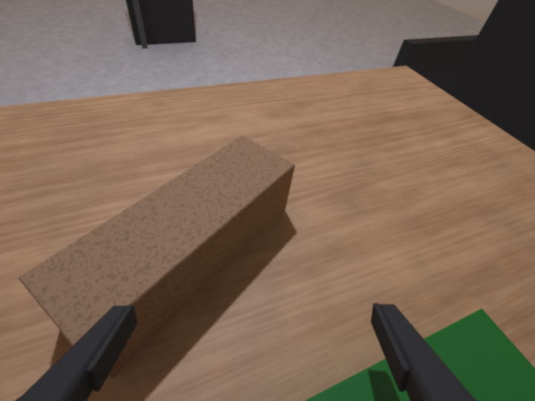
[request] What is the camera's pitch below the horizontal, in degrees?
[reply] 48°
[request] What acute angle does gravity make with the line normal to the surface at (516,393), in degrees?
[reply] 0°
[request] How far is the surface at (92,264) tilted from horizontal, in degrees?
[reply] 0°
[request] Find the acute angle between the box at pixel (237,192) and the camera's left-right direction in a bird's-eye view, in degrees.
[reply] 52°
